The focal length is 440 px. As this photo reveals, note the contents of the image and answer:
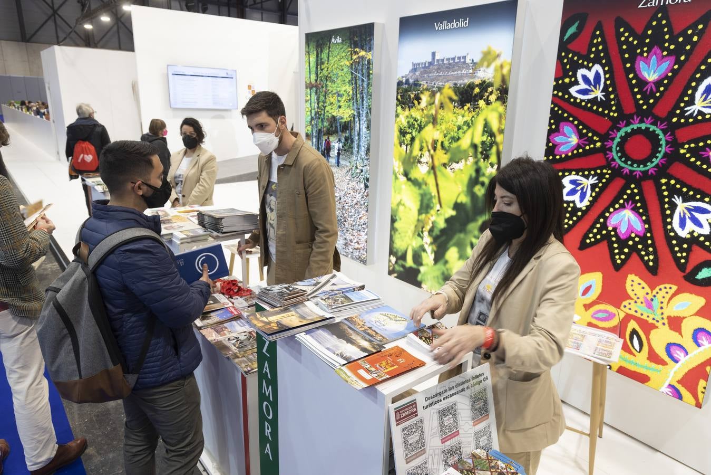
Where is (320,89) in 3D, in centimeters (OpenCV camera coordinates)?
(-34, -142, 427)

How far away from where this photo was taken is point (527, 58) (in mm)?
2781

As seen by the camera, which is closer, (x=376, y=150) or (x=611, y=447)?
(x=611, y=447)

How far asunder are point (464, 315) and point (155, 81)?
27.2 ft

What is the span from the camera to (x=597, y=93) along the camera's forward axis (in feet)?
8.09

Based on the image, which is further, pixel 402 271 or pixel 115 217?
pixel 402 271

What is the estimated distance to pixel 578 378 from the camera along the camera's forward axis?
9.49 ft

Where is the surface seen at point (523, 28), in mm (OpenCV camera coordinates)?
(1024, -1273, 2699)

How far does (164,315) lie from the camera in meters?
1.56

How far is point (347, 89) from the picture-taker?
3938 mm

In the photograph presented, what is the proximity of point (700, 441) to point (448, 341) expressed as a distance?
7.32ft

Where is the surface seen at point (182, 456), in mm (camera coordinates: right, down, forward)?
(-699, 883, 1782)

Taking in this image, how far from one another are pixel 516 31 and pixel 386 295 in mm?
2413

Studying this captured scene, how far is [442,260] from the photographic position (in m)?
3.43

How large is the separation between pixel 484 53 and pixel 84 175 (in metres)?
4.89

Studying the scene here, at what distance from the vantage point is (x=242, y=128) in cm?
951

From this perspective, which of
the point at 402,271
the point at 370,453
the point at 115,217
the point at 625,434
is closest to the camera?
the point at 370,453

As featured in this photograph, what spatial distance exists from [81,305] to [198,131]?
8.92ft

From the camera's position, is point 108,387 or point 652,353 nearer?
point 108,387

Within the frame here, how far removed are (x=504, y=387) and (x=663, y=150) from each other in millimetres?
1703

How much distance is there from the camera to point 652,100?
7.45ft

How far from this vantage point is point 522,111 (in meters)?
2.86

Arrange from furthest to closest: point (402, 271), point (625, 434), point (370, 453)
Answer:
1. point (402, 271)
2. point (625, 434)
3. point (370, 453)
